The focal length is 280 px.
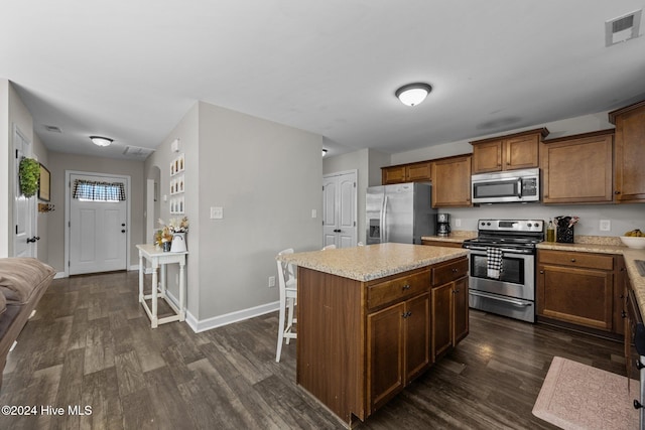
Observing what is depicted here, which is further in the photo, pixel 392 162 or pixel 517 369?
pixel 392 162

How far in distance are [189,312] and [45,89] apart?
8.58 feet

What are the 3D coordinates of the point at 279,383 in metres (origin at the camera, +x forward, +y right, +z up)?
(1.98, -0.31, -1.20)

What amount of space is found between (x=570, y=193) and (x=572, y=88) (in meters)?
1.18

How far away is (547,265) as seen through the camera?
9.87 feet

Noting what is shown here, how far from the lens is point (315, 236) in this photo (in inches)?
159

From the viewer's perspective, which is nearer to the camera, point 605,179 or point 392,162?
point 605,179

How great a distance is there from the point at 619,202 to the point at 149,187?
7355 mm

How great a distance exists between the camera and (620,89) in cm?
261

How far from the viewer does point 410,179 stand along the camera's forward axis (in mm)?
4645

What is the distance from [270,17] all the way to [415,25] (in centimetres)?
92

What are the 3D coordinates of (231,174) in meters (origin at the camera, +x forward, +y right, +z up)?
(3.15, -1.04, 0.46)

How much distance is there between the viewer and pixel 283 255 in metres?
2.16

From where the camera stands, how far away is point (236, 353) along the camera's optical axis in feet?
7.90

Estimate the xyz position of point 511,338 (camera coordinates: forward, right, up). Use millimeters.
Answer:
(2705, 1846, -1211)

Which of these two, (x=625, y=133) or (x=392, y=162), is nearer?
(x=625, y=133)

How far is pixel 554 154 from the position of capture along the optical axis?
127 inches

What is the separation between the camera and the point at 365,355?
149 centimetres

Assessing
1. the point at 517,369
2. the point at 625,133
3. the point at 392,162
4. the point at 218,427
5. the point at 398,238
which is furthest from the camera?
the point at 392,162

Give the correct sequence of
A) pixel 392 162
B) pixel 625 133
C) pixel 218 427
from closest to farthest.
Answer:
pixel 218 427 → pixel 625 133 → pixel 392 162

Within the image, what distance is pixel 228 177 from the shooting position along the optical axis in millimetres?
3123

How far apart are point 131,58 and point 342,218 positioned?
154 inches

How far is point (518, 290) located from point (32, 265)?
13.1 feet
